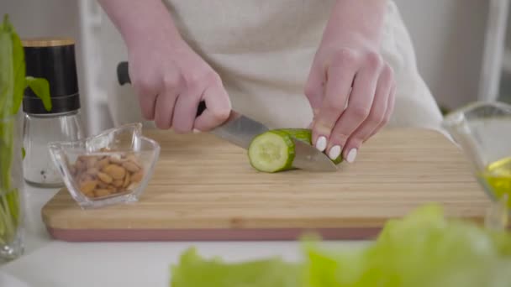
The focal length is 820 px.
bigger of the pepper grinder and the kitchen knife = the kitchen knife
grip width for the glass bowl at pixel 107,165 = 10cm
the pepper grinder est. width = 6cm
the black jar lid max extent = 9cm
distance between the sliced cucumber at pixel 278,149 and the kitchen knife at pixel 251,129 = 8cm
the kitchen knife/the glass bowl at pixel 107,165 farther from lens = the kitchen knife
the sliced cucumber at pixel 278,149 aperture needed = 5cm
